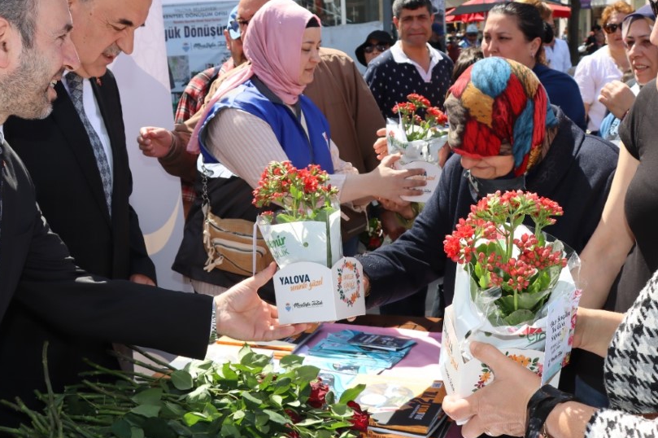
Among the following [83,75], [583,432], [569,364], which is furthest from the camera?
[83,75]

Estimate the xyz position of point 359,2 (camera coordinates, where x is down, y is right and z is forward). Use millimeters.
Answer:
(-5316, 754, 20128)

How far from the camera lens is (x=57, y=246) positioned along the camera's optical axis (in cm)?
219

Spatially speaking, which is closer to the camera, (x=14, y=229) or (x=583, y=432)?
(x=583, y=432)

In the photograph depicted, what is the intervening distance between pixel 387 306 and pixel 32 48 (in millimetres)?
2652

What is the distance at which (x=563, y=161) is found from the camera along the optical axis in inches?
98.2

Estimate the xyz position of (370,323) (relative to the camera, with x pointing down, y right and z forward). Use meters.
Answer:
(0.36, 0.14, 2.86)

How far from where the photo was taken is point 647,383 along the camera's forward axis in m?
1.43

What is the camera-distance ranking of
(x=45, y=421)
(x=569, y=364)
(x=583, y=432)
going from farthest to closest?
(x=569, y=364) > (x=45, y=421) > (x=583, y=432)

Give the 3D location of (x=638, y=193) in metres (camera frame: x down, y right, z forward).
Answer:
(-0.07, 0.80, 2.15)

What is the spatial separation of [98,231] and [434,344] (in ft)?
3.90

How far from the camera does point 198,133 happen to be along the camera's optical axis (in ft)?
9.78

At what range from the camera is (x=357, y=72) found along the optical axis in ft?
16.2

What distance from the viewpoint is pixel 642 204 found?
213 cm

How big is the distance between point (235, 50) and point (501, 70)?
9.06 feet

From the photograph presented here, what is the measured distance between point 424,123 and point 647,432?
201 centimetres

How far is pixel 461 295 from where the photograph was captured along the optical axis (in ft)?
5.53

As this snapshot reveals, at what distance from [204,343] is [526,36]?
122 inches

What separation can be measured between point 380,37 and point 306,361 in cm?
748

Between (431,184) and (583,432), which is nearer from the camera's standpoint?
(583,432)

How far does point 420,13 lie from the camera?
5888mm

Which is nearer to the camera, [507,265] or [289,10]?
[507,265]

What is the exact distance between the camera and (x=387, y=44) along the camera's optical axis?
9361 millimetres
